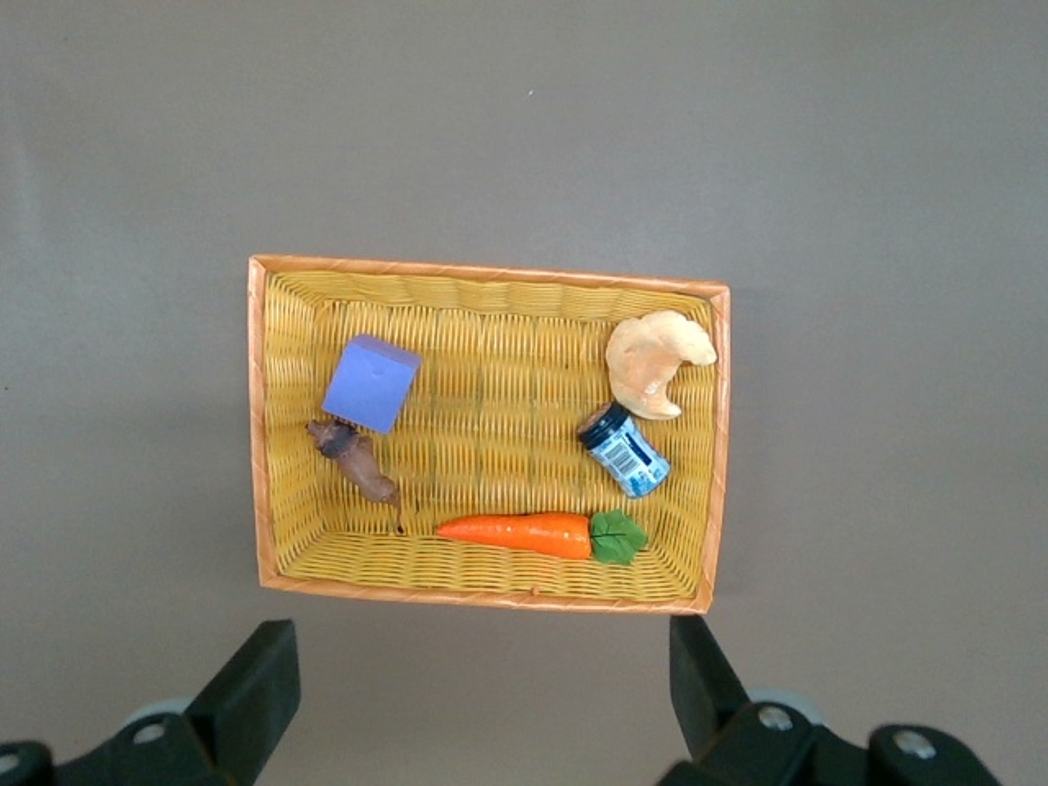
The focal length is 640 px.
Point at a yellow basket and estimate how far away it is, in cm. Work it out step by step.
Location: (511, 343)
Edge pixels: (252, 423), (726, 450)
Size in pixels = sqrt((726 - 252)^2 + (450 - 423)^2) = 475 px
True size: about 39.4 cm
Depth = focal length * true size / size in pixels = 640 * 39.4 / 475 = 53.1 cm
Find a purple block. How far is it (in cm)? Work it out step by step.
Location: (372, 377)
Edge pixels: (354, 422), (387, 344)
Size in pixels = sqrt((387 - 354)^2 + (422 - 344)^2) = 85 px
True size: about 7.2 cm
Depth = focal length * true size / size in pixels = 640 * 7.2 / 85 = 54.2 cm
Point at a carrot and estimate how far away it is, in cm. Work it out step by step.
Location: (547, 533)
Edge pixels: (452, 519), (590, 538)
Size in pixels = sqrt((590 - 452)^2 + (538 - 519)^2) = 139 px
True size: about 12.9 cm
Depth = focal length * true size / size in pixels = 640 * 12.9 / 139 = 59.4 cm
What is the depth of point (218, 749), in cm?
11.1
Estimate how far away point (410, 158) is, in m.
0.563
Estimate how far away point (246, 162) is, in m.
0.563
